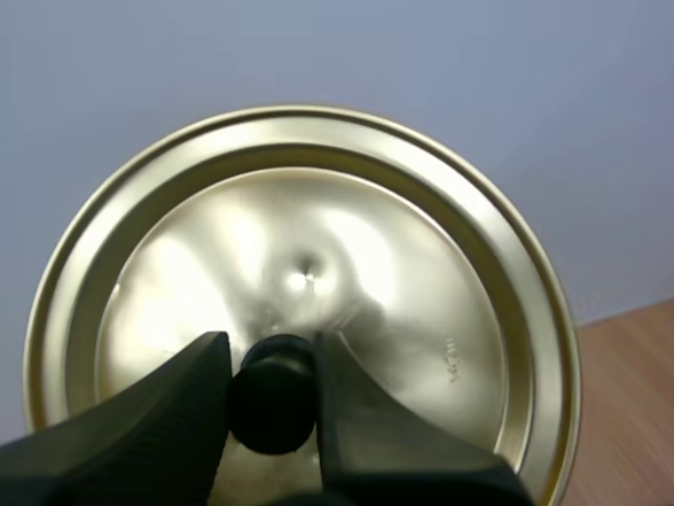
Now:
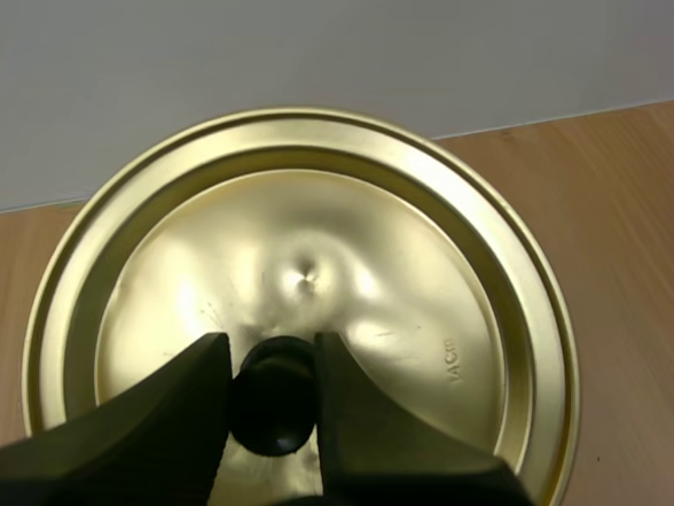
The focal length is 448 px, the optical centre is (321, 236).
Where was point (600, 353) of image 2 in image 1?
out of view
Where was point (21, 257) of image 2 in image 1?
out of view
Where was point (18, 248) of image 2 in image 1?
out of view
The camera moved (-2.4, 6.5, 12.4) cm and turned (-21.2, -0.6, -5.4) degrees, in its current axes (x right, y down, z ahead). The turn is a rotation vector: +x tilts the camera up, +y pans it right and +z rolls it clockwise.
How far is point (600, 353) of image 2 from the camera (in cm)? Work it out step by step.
Match in image 1: out of view, so can't triangulate
Depth by eye ≈ 28.6 cm
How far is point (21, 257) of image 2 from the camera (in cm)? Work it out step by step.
Match in image 1: out of view, so can't triangulate
Depth by eye ≈ 33.9 cm
